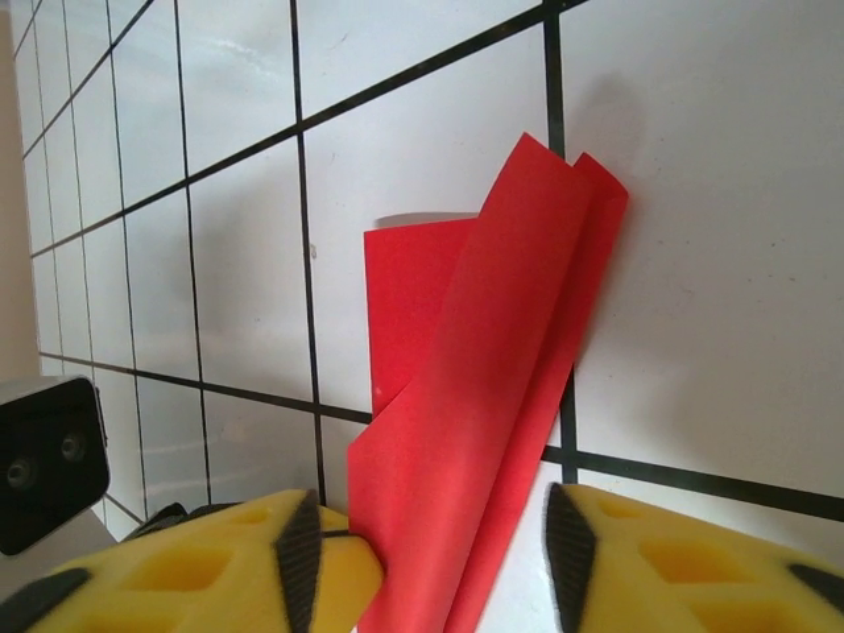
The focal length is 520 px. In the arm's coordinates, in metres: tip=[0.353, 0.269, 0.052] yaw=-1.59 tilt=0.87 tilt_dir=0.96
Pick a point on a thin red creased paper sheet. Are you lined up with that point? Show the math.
Thin red creased paper sheet: pixel (482, 302)
Going straight down, the gripper lands at: (550, 465)
Gap right in the picture: about -0.008 m
Gap up in the picture: about 0.039 m
Picture right, in the arm's axes = (cos(yaw), sin(yaw)) = (cos(-1.59), sin(-1.59)) = (-0.019, -1.000)
Picture up, in the arm's axes = (-sin(yaw), cos(yaw)) = (1.000, -0.019)
Move = gap right * picture right + gap up * picture up = -0.008 * (-0.019, -1.000) + 0.039 * (1.000, -0.019) = (0.039, 0.007) m
Goal = tip + move = (0.353, 0.269) + (0.039, 0.007) = (0.392, 0.276) m
Length of the move = sqrt(0.039^2 + 0.007^2) = 0.040 m
Lined up (within 0.02 m)? 0.040 >= 0.02, so no
